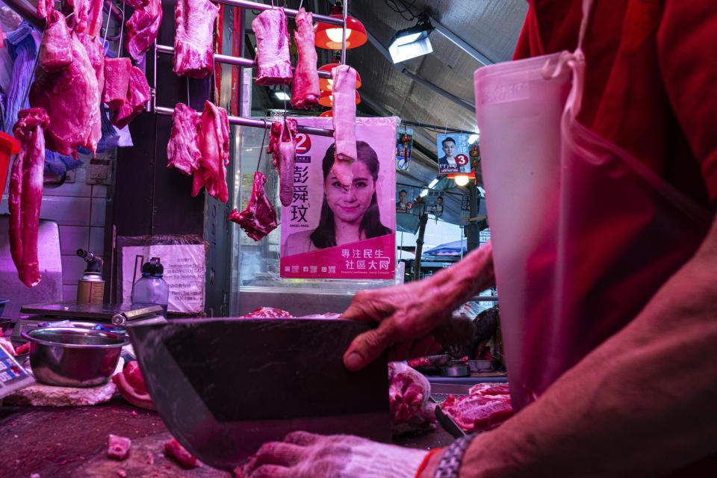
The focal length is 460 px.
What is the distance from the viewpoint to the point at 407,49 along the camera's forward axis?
5.76 meters

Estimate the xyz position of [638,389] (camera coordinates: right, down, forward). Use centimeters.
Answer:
(33, 18, 54)

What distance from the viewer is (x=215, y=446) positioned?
107cm

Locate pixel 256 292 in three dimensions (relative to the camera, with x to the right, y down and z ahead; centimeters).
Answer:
(-99, 52, 443)

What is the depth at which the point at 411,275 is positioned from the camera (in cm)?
1274

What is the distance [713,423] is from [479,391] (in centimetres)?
158

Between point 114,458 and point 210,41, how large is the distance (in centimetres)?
289

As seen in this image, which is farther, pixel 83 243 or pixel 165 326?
pixel 83 243

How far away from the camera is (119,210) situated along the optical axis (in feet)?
11.9

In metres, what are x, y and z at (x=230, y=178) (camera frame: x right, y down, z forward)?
(-1.29, -0.61, 4.60)

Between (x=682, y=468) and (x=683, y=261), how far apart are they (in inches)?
12.8

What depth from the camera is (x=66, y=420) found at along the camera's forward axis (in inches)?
66.1

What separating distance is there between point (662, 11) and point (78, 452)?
5.90 feet

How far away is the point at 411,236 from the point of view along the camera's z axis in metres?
19.9

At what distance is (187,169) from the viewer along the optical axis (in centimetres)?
329

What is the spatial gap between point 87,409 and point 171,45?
2984 mm

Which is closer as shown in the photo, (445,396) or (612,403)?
(612,403)

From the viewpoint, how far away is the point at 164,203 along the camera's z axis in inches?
143

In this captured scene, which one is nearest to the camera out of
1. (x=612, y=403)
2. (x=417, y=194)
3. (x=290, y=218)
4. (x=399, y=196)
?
(x=612, y=403)

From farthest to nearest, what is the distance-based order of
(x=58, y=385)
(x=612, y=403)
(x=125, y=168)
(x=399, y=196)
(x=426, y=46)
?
(x=399, y=196) > (x=426, y=46) > (x=125, y=168) > (x=58, y=385) > (x=612, y=403)

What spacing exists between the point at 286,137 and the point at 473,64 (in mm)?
3806

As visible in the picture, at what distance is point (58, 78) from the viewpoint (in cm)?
224

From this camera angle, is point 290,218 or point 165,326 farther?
point 290,218
